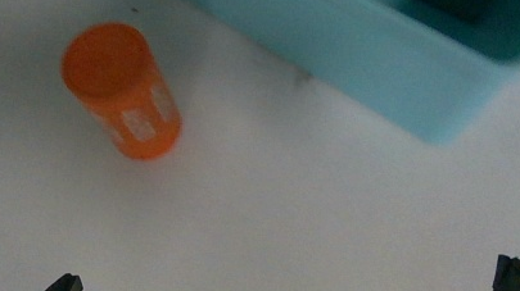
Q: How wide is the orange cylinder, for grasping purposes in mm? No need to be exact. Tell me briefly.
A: It measures about 39 mm.
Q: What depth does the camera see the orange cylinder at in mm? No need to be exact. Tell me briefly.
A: Roughly 245 mm from the viewpoint.
